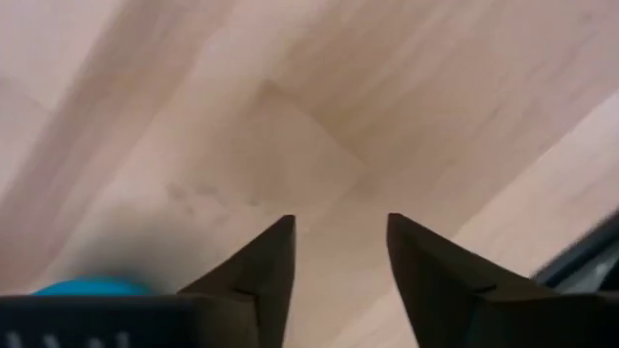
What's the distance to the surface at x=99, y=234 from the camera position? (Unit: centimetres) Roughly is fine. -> Approximately 13 centimetres.
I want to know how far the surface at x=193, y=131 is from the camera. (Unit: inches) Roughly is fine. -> Approximately 4 inches.
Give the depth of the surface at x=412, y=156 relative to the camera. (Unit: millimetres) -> Approximately 120 millimetres.
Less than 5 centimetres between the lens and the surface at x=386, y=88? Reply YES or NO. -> NO.
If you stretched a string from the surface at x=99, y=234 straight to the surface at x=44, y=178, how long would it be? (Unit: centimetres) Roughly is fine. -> Approximately 3 centimetres.
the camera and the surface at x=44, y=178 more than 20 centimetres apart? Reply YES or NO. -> NO.
